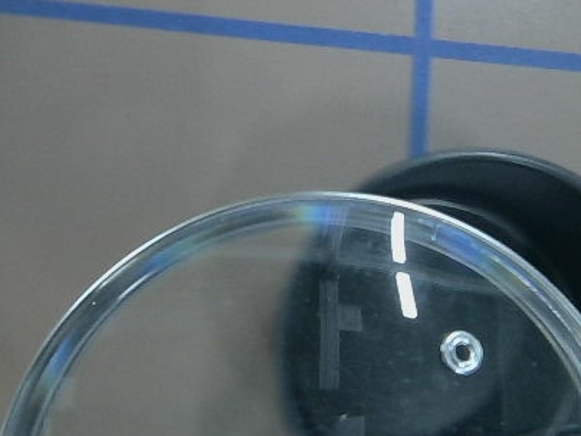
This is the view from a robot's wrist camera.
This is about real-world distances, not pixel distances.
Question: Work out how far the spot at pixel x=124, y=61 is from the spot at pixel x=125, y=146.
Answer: The distance is about 4.6 centimetres.

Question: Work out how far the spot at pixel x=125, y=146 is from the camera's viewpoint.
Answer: About 35.5 centimetres from the camera.

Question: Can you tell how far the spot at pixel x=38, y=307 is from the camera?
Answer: Estimated at 34.6 centimetres.

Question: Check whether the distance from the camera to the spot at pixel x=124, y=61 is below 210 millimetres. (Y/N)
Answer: N

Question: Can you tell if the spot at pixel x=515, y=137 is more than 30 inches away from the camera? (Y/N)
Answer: N

